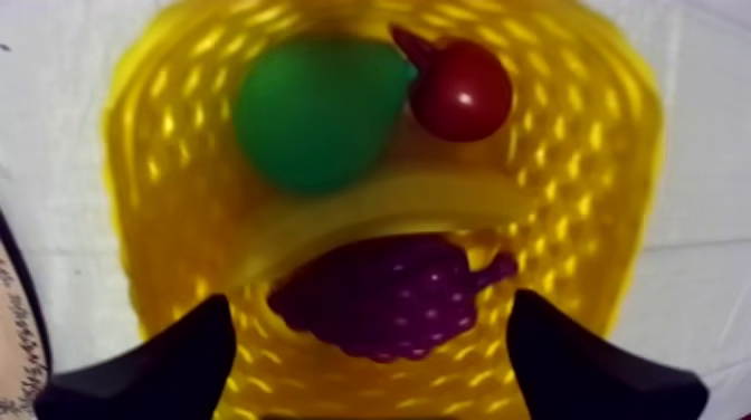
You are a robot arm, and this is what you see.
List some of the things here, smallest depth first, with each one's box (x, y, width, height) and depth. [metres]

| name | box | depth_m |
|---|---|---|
| green toy pear | [234, 36, 182, 159] | 0.163 |
| yellow plastic basket | [104, 0, 558, 419] | 0.170 |
| red toy cherry | [391, 26, 122, 116] | 0.176 |
| purple toy grapes | [268, 235, 249, 128] | 0.204 |

